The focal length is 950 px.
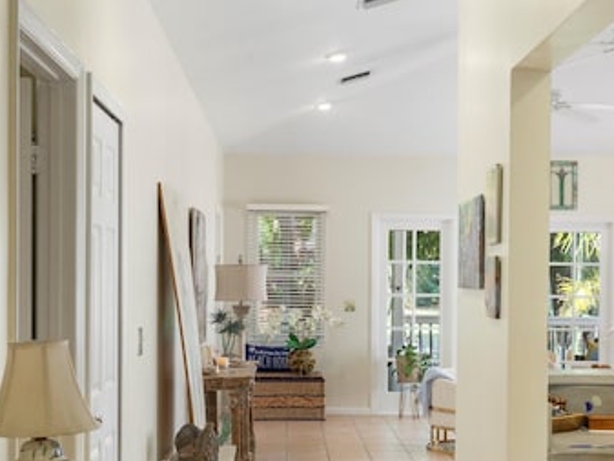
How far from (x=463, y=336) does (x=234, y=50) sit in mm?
2813

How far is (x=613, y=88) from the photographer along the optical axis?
7552mm

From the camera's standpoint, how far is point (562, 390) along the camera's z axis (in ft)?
11.4

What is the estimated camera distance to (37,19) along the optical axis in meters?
2.53

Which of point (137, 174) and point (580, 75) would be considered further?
point (580, 75)

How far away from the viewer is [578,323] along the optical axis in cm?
968

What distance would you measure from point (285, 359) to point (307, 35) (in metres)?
4.78

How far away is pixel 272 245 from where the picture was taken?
33.4 ft

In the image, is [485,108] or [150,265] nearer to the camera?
[485,108]

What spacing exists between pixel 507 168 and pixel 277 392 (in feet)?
22.5

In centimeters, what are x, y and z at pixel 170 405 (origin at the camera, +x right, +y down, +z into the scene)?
(-78, 100, 541)

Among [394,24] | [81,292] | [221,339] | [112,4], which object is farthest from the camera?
[221,339]

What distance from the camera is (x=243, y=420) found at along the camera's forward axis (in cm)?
672

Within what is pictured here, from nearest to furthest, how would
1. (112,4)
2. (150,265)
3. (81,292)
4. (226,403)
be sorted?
(81,292)
(112,4)
(150,265)
(226,403)

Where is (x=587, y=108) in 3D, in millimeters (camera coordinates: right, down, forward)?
(1959, -849, 6754)

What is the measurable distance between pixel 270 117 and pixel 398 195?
2.24 meters

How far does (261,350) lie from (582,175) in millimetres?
3776

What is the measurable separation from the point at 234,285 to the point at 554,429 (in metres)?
4.68

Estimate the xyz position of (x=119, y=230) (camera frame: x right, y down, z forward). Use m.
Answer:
(-0.75, 0.00, 3.79)

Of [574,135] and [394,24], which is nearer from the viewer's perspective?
[394,24]

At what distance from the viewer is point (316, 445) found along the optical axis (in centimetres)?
820

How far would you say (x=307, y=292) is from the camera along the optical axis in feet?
33.4

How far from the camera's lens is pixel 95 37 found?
11.1 ft
